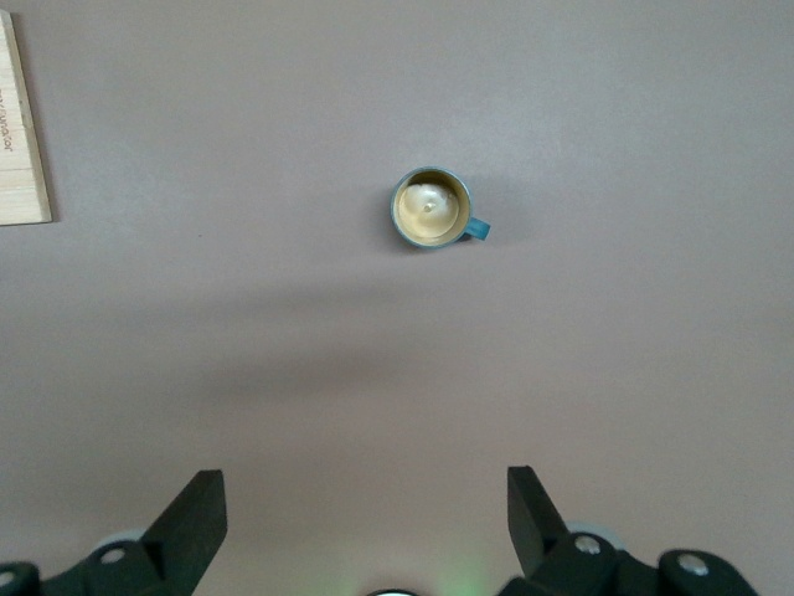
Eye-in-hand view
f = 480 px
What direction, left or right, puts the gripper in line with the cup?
Right

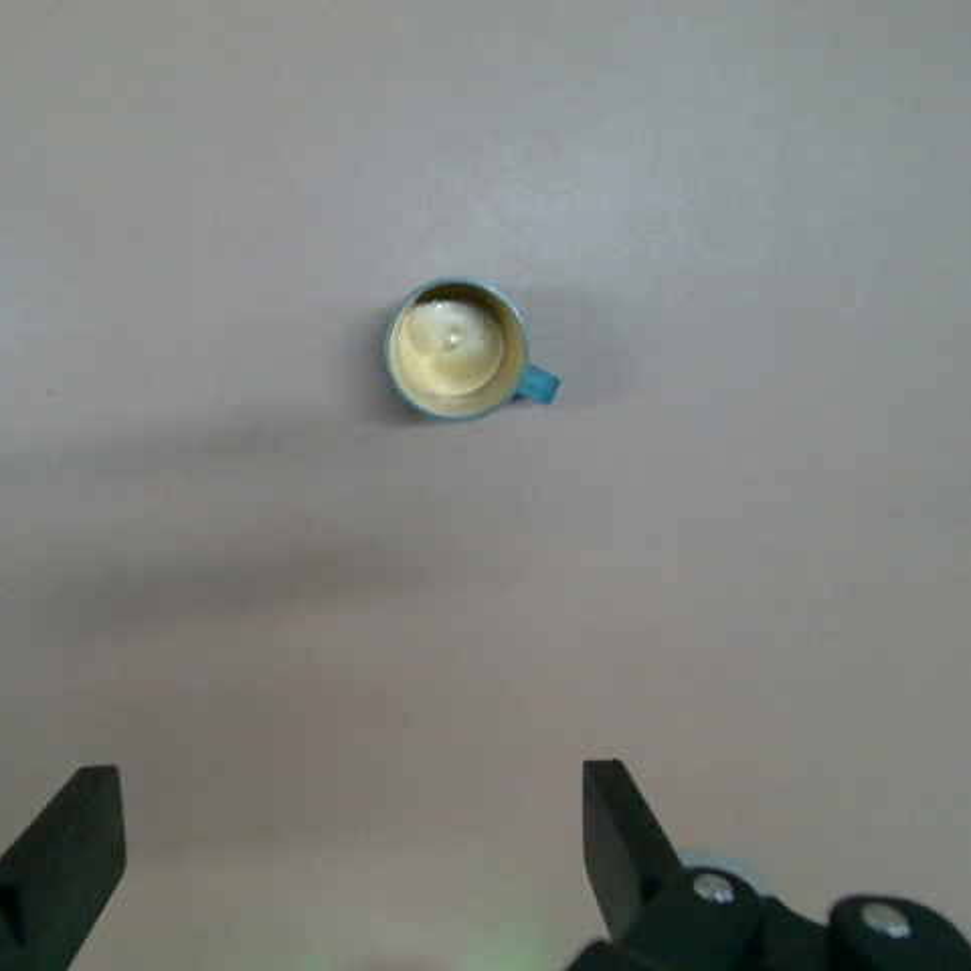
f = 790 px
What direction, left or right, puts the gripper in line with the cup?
Right

